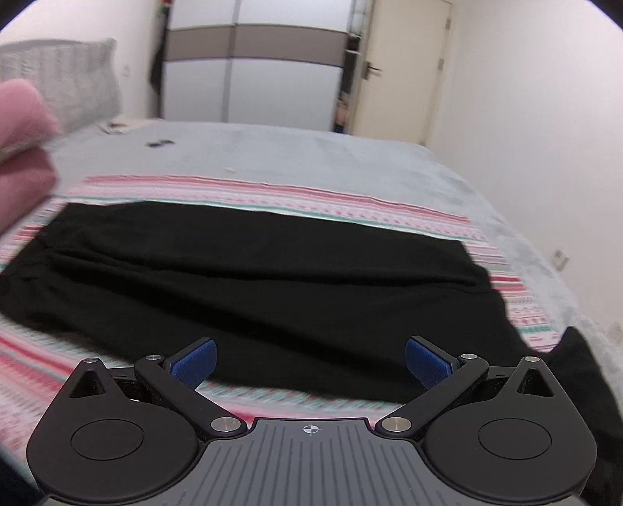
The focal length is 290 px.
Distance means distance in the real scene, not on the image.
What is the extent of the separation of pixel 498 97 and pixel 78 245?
224.1 centimetres

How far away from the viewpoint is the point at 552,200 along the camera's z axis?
1059 millimetres

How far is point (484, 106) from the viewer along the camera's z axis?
156.8 centimetres

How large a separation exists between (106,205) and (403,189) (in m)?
0.702

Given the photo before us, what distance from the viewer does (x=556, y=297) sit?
445mm

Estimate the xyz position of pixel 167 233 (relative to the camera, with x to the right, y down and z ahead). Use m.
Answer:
(-0.205, -0.052, 0.357)

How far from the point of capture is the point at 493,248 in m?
0.563

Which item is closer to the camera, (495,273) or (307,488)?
(307,488)

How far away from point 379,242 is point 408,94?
241.0 cm

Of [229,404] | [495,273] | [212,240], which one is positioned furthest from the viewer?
[495,273]

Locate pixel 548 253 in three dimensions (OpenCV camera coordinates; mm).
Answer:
(1166, -88, 1093)

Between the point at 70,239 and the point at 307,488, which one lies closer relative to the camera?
the point at 307,488

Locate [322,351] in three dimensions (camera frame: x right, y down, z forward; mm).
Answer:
(6, 80, 281)

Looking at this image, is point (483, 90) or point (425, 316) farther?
point (483, 90)

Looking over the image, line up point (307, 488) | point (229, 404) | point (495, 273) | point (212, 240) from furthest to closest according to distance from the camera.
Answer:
point (495, 273) → point (212, 240) → point (229, 404) → point (307, 488)

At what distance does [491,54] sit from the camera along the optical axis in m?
1.356

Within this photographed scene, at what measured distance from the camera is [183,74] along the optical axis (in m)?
1.666

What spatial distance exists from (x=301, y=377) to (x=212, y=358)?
0.511ft

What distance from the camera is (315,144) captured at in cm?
101.6

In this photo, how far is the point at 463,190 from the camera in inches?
33.96

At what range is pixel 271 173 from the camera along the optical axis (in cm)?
66.1

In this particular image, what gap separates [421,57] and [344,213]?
246.0 cm

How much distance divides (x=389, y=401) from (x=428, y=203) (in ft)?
1.833
